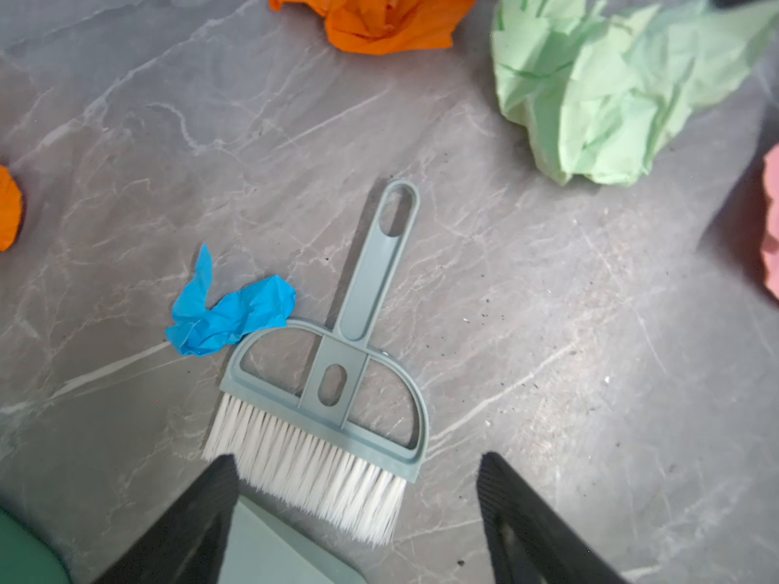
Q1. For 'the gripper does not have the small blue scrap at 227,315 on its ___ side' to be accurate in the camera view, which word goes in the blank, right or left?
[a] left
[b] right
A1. [b] right

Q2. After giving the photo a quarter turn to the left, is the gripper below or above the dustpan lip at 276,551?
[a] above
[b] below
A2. [a] above

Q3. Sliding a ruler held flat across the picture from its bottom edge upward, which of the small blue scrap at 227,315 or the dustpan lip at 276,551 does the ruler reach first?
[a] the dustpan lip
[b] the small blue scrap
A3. [a] the dustpan lip

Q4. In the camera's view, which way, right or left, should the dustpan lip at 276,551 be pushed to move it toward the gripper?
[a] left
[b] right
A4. [b] right

